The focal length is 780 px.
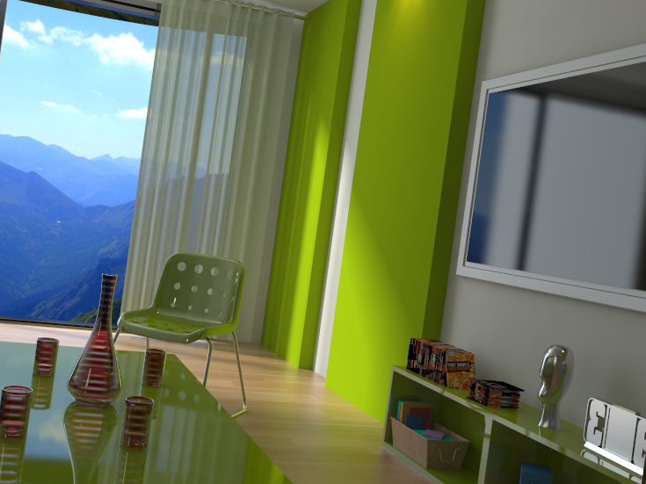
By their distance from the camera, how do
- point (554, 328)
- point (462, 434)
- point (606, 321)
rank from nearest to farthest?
point (606, 321), point (554, 328), point (462, 434)

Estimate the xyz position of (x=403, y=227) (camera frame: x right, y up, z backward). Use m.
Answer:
(0.43, 0.08, -4.17)

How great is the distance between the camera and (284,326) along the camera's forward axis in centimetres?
572

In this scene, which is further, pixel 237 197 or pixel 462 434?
pixel 237 197

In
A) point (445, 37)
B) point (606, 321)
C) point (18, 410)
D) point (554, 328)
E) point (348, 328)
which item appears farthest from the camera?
point (348, 328)

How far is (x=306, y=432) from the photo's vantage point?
3.74 m

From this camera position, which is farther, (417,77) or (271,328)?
(271,328)

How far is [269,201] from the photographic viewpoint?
242 inches

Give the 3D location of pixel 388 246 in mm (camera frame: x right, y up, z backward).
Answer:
(356, -24, -4317)

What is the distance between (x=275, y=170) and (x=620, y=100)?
357cm

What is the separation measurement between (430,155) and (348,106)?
1482mm

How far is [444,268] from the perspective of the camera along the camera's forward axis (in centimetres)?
389

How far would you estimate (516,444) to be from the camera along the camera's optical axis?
2.99m

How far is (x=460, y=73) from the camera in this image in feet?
12.6

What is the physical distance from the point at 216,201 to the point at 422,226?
2298 millimetres

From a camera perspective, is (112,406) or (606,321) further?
(606,321)

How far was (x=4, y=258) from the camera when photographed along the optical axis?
1119cm

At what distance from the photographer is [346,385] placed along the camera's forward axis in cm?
460

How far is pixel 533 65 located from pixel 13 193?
9457 mm

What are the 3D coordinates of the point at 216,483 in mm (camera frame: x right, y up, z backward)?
(-251, -568, -1835)

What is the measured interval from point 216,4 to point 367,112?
174 centimetres

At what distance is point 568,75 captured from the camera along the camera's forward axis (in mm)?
3186

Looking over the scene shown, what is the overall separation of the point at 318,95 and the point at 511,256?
2650 millimetres
